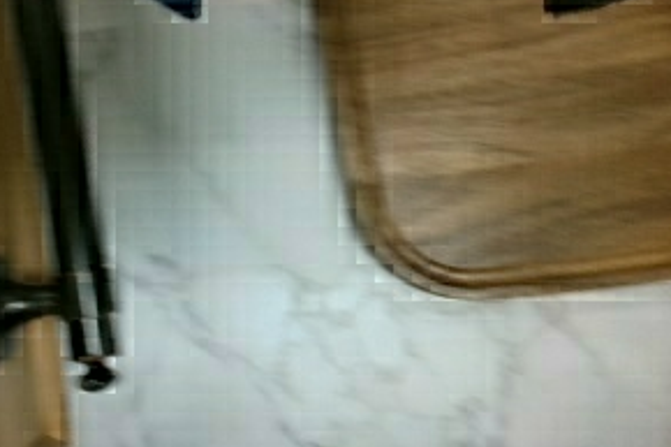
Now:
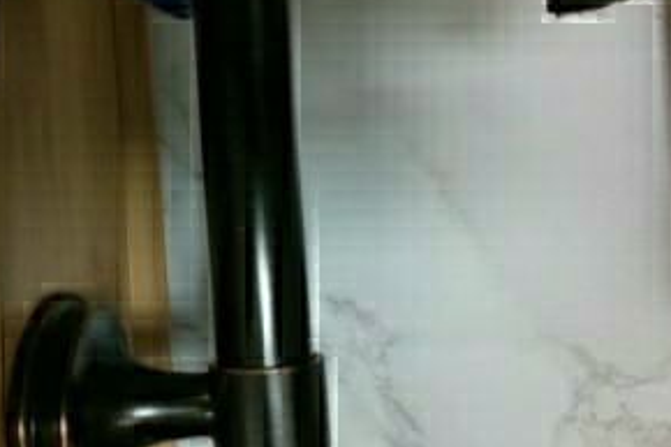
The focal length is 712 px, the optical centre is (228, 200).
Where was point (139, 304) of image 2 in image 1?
[28, 265]
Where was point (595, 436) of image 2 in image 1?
[306, 322]
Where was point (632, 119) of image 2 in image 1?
[313, 135]
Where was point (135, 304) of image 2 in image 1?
[26, 265]
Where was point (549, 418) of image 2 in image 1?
[280, 314]
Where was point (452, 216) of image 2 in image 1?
[217, 199]
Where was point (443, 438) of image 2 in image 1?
[221, 333]
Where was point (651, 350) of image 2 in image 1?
[333, 268]
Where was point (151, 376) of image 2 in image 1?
[24, 284]
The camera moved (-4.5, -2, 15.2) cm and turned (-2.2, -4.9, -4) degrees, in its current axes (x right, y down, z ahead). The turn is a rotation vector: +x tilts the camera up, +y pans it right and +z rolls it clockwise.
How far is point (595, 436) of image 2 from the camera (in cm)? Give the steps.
Match in image 1: (306, 322)
Lens distortion: small
Corrected for the turn = (306, 322) rotated by (2.2, 4.9, 4) degrees = (360, 303)
Parallax in x = 360 − 595 = -235 px
Pixels from centre = 360 − 228 = 132 px
Depth = (focal length × move right − pixels from centre × move ahead) ÷ parallax = (712 × (-4.5) − 132 × 15.2) ÷ (-235) = (-3204 − 2006.4) ÷ (-235) = -5210.4 ÷ (-235) = 22.2 cm
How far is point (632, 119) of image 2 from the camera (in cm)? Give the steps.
Match in image 1: (313, 135)
Lens distortion: small
Corrected for the turn = (313, 135) rotated by (2.2, 4.9, 4) degrees = (381, 115)
Parallax in x = 381 − 632 = -251 px
Pixels from centre = 381 − 228 = 153 px
Depth = (focal length × move right − pixels from centre × move ahead) ÷ parallax = (712 × (-4.5) − 153 × 15.2) ÷ (-251) = (-3204 − 2325.6) ÷ (-251) = -5529.6 ÷ (-251) = 22.0 cm
